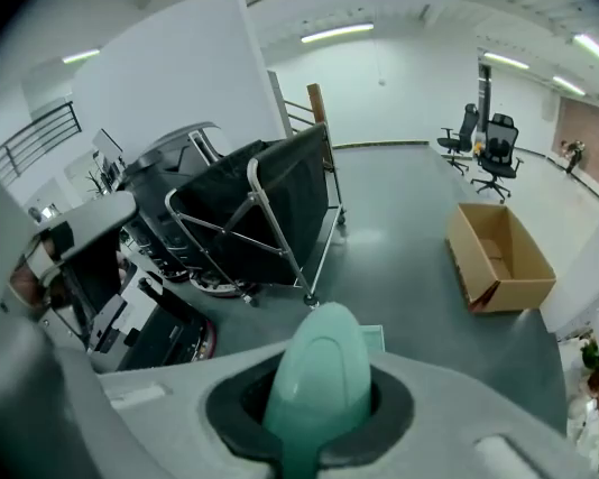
**Please identify which of the spot at x=424, y=114 and the black folding cart at x=258, y=219 is nearest the camera. Reply in plain English.**
Of the spot at x=424, y=114 and the black folding cart at x=258, y=219, the camera is closer to the black folding cart at x=258, y=219.

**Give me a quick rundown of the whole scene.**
It's a fisheye view of a bright white-walled room with ceiling strip lights and a smooth grey-green floor. A black fabric cart on a metal frame stands left of centre near some dark machines, with an open cardboard box on the right and black office chairs further back. A teal rounded piece in a black holder fills the bottom of the view.

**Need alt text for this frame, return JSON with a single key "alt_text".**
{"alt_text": "Wide-angle view of a bright indoor space with a grey-green floor, black office chairs, a cart with a metal frame and a cardboard container"}

**The spot at x=424, y=114 to the black folding cart at x=258, y=219, how far? Answer in feet. Reply in plain English.**
The 3D distance between the spot at x=424, y=114 and the black folding cart at x=258, y=219 comes to 12.6 feet.

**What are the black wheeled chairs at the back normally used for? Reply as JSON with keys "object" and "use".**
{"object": "office chair", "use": "sitting at a desk while working"}

**Ranking the spot at x=260, y=204 and the spot at x=284, y=301 by distance from the camera, which comes out farther? Reply in plain English.**
From the camera's viewpoint, the farther of the spot at x=260, y=204 and the spot at x=284, y=301 is the spot at x=284, y=301.

